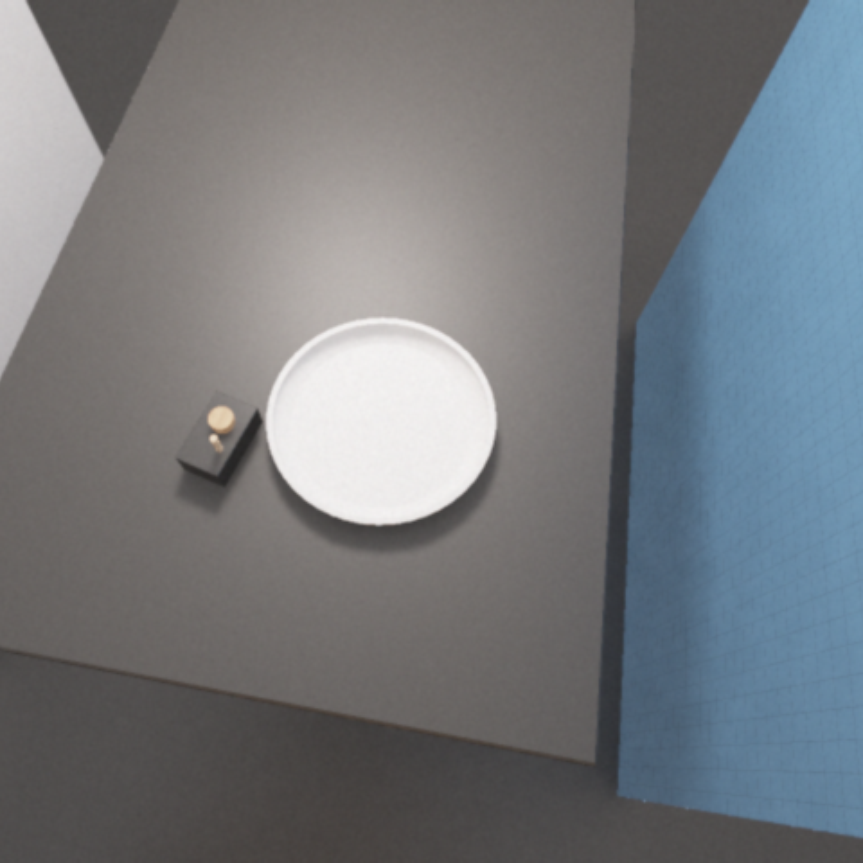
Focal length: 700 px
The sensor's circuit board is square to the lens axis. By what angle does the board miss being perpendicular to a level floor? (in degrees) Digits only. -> 65
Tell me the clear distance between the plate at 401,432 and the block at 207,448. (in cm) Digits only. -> 0.7
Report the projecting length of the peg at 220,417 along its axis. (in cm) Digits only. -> 0.9
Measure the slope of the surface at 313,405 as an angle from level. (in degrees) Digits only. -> 0
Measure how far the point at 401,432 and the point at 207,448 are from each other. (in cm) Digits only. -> 15.4
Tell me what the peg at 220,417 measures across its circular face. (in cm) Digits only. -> 1.9
